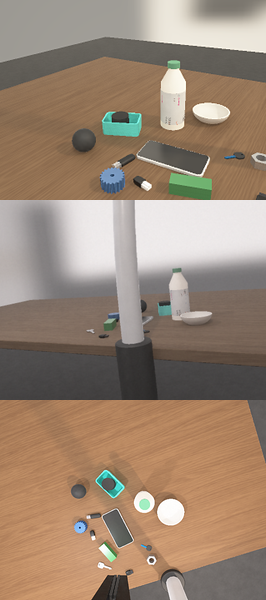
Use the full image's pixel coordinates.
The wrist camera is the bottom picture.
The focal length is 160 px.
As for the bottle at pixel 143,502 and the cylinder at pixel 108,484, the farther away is the cylinder.
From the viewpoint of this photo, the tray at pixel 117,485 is 59.2 centimeters away.
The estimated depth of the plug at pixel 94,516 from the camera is 59.8 centimeters.
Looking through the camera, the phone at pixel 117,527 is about 60.1 centimeters away.
